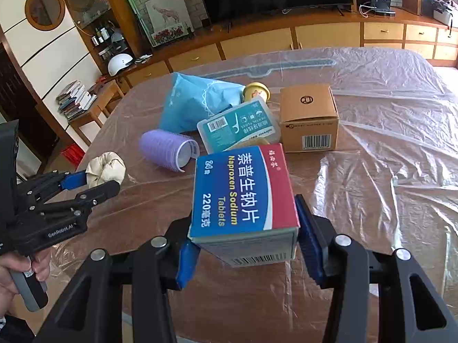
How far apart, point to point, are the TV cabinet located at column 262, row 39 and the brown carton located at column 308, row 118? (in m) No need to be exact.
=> roughly 1.50 meters
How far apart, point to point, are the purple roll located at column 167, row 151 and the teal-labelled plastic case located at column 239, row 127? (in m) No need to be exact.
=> roughly 0.09 meters
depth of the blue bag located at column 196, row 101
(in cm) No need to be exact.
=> Depth: 26 centimeters.
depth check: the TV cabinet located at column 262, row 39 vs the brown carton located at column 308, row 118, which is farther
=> The TV cabinet sits farther back.
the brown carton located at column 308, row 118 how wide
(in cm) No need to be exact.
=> About 6 centimeters across.
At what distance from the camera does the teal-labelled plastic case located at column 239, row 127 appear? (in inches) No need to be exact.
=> About 9 inches.
